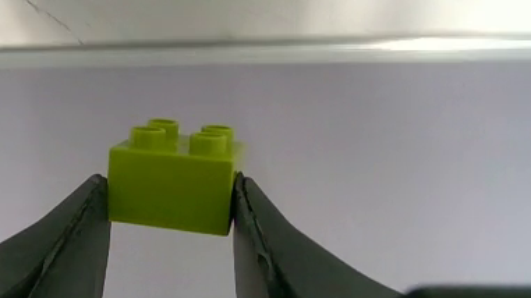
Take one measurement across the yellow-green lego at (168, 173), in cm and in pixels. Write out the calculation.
True size ≈ 3.1 cm
Opposite edges: (109, 165), (234, 182)
Size in the image = sqrt((234 - 109)^2 + (182 - 165)^2) = 126 px
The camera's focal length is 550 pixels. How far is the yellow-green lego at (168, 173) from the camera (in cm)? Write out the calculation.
Depth = focal length * true size / size in the image = 550 * 3.1 / 126 = 13.5 cm
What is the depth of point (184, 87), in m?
0.219
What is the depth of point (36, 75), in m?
0.236
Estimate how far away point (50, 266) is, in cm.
8.7
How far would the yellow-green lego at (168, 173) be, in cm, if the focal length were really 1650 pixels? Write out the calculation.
Depth = focal length * true size / size in the image = 1650 * 3.1 / 126 = 40.6 cm
